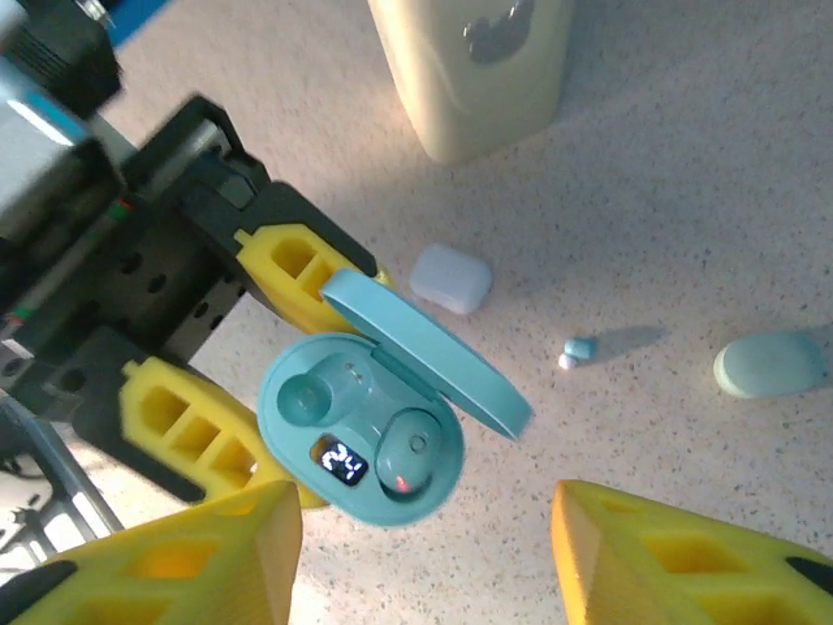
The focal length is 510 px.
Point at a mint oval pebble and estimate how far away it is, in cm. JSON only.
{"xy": [769, 366], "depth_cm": 31.9}
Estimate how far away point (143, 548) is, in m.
0.068
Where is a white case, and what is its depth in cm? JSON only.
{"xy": [452, 276], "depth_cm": 38.1}
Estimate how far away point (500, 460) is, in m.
0.355
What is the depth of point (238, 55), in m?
0.521
